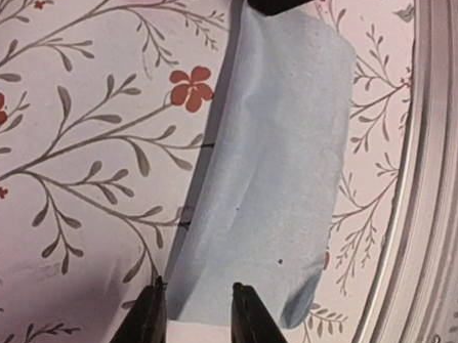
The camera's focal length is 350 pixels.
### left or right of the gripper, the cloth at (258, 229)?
Right.

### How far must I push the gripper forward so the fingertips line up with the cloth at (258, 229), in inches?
Approximately 1.5in.

